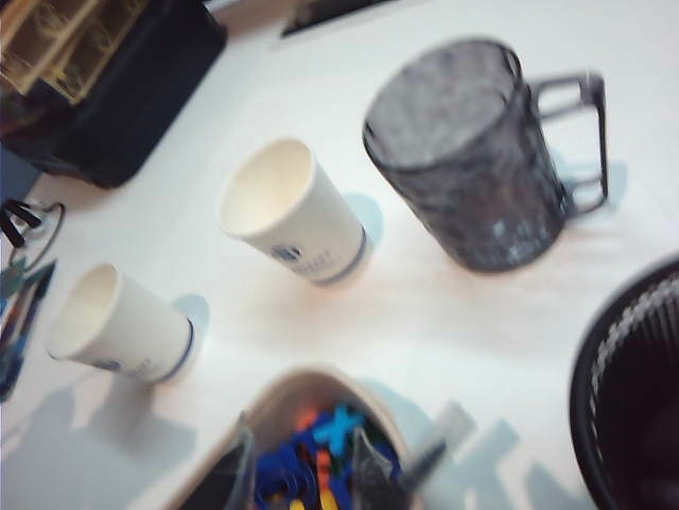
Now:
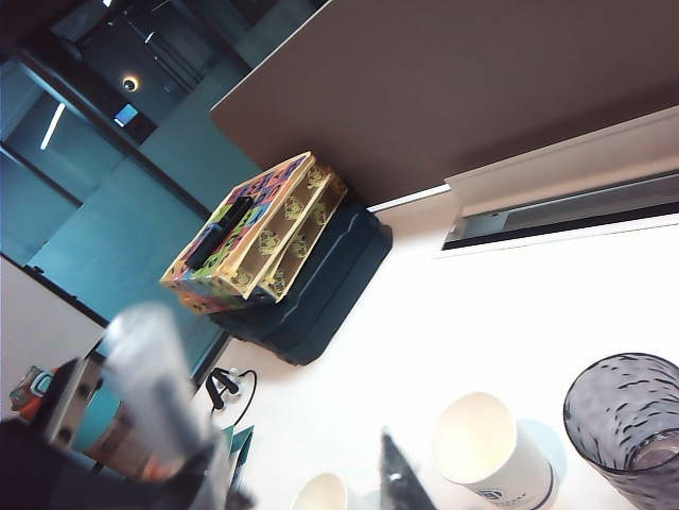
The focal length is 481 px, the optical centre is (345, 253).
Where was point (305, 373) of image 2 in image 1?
[119, 195]
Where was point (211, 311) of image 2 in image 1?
[1, 134]
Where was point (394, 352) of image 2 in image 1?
[217, 154]
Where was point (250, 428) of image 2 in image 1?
[53, 262]
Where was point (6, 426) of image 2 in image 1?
moved
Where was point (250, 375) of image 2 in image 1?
[58, 209]
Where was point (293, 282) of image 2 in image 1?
[95, 81]
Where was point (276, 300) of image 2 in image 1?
[70, 102]
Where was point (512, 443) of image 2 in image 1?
[307, 180]
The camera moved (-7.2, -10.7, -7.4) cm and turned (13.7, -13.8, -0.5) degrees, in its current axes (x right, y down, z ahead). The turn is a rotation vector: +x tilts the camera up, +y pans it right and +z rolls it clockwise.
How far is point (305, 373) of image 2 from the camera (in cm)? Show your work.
In image 1: (119, 195)
Lens distortion: small
Without the rotation = (119, 195) rotated by (-13.7, 13.8, 0.5) degrees = (249, 310)
Parallax in y = 310 - 373 = -63 px
Pixels from centre = 310 - 253 = 57 px
Depth = (focal length × move down - pixels from centre × move ahead) / parallax = (481 × (-10.7) - 57 × (-7.4)) / (-63) = (-5146.7 - (-421.8)) / (-63) = -4724.9 / (-63) = 75.0 cm
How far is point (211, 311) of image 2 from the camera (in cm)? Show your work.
In image 1: (1, 134)
Lens distortion: small
Without the rotation = (1, 134) rotated by (-13.7, 13.8, 0.5) degrees = (160, 257)
Parallax in y = 257 - 311 = -54 px
Pixels from centre = 257 - 253 = 4 px
Depth = (focal length × move down - pixels from centre × move ahead) / parallax = (481 × (-10.7) - 4 × (-7.4)) / (-54) = (-5146.7 - (-29.6)) / (-54) = -5117.1 / (-54) = 94.8 cm
